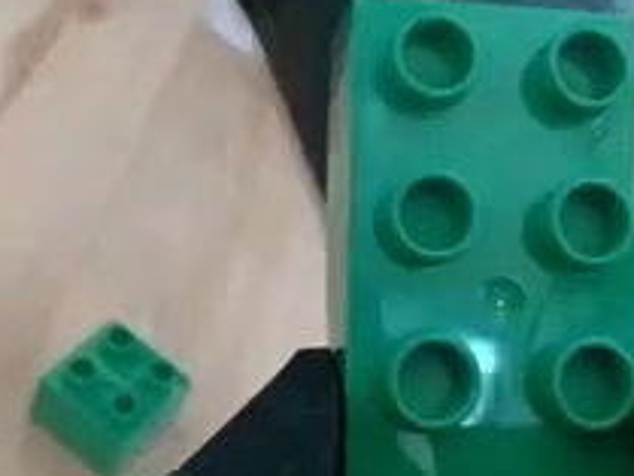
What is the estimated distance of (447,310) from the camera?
98 millimetres

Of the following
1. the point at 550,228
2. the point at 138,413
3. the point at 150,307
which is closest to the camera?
the point at 550,228

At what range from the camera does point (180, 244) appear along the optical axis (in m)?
0.332

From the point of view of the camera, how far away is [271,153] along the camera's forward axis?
15.04 inches

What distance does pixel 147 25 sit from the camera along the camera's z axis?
409 millimetres

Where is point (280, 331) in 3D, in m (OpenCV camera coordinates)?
(-0.011, 0.030, 0.323)

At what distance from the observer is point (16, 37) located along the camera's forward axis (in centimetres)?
37.1

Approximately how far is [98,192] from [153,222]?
0.021 m

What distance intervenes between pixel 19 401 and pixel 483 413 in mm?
201

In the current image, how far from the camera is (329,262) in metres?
0.113

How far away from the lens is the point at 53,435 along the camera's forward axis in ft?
0.873

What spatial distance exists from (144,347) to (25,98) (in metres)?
0.122

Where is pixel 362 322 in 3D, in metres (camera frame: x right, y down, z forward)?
(0.005, 0.008, 0.098)

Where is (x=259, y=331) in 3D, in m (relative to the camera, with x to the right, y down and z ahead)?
(-0.018, 0.030, 0.319)

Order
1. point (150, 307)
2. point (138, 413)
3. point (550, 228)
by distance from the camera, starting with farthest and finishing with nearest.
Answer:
1. point (150, 307)
2. point (138, 413)
3. point (550, 228)

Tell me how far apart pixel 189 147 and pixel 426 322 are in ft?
0.914

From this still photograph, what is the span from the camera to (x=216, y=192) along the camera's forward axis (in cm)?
35.7

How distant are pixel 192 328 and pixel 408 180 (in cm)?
22.0

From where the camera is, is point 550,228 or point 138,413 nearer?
point 550,228

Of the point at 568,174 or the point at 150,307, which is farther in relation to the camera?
the point at 150,307

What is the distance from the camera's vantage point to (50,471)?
26.1 cm

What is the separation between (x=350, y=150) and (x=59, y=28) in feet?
1.019

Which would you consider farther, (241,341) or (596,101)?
(241,341)
